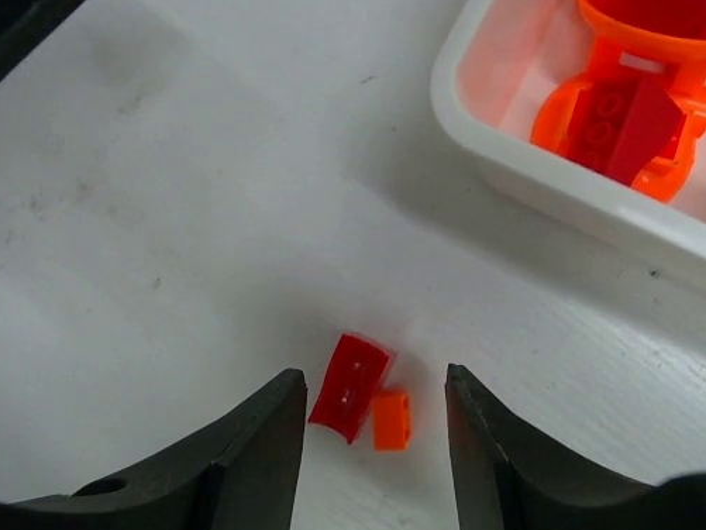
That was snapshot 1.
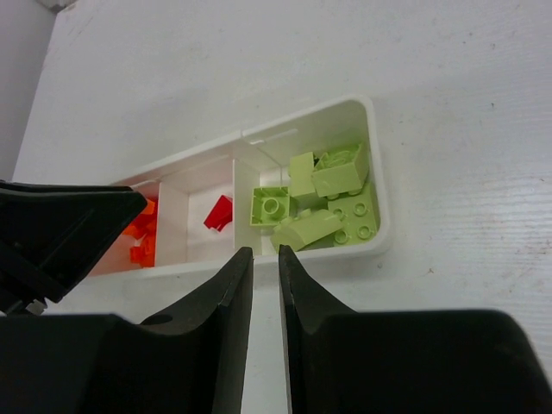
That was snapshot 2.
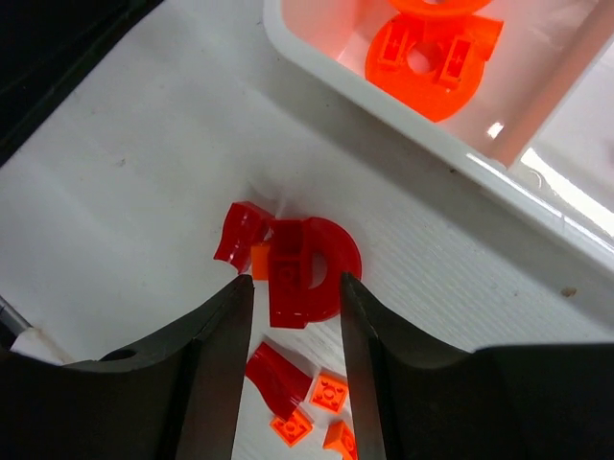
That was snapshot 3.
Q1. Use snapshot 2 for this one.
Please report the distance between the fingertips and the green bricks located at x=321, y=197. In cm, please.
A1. 10 centimeters

